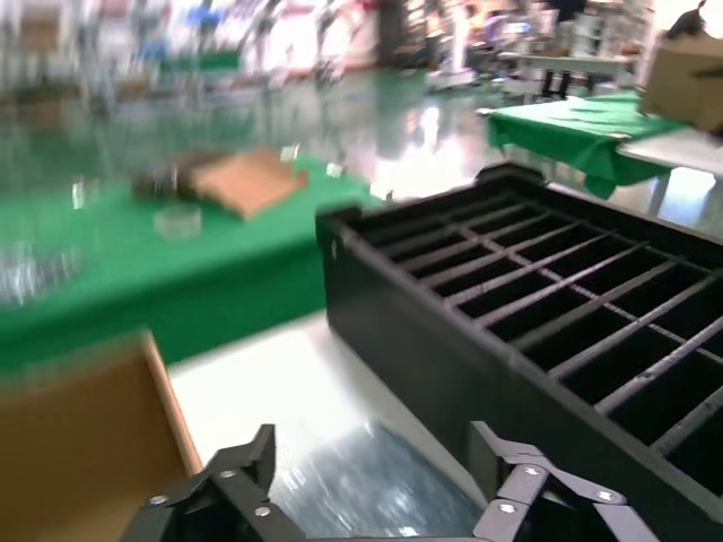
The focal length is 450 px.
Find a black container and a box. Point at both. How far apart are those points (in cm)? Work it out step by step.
Black container: at (613, 328), depth ≈ 40.6 cm
Box: at (684, 87), depth ≈ 156.8 cm
Difference across the image ≈ 116.5 cm
Depth difference = 156.8 - 40.6 = 116.2 cm
Distance = sqrt(difference across the image^2 + depth difference^2) = sqrt(116.5^2 + 116.2^2) = 164.5 cm
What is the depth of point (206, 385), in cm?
50.2
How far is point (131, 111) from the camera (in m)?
5.78
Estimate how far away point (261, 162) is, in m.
1.19
